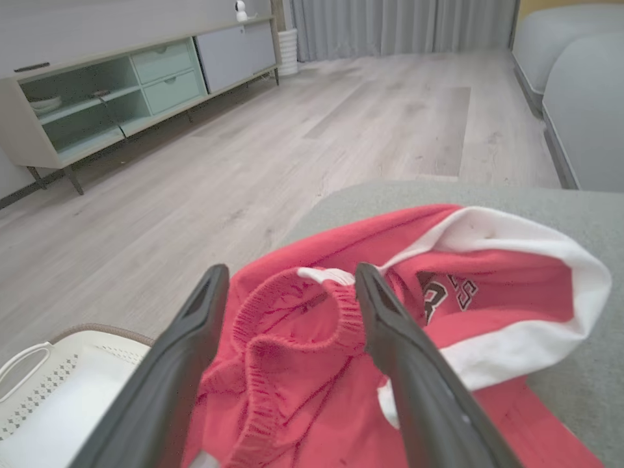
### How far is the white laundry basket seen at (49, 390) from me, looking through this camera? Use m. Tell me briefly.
Close to 0.48 m.

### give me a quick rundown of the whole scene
A red and white garment lies rumpled on a grey surface in front of the gripper, with a white basket at the lower left. Behind it is a room with a light wood floor and a long low cabinet on legs along the left wall. There are grey curtains at the back and grey upholstered furniture on the right.

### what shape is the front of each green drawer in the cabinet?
Each drawer front is a rectangle.

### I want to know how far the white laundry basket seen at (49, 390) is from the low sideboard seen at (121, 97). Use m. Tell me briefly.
~1.55 m

